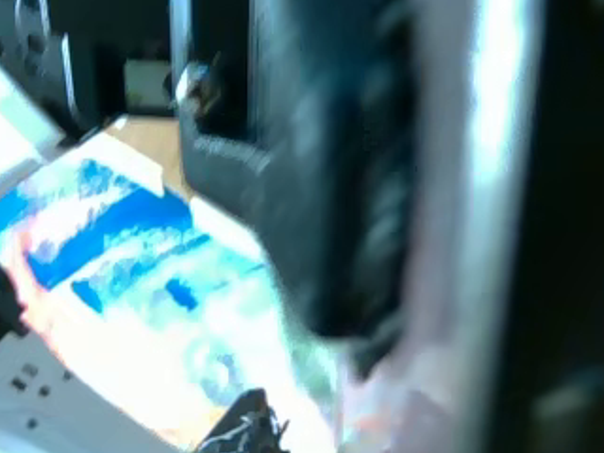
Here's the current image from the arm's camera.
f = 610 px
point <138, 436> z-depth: 394 millimeters.
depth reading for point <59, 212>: 987 millimeters.
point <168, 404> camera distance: 1087 millimeters.
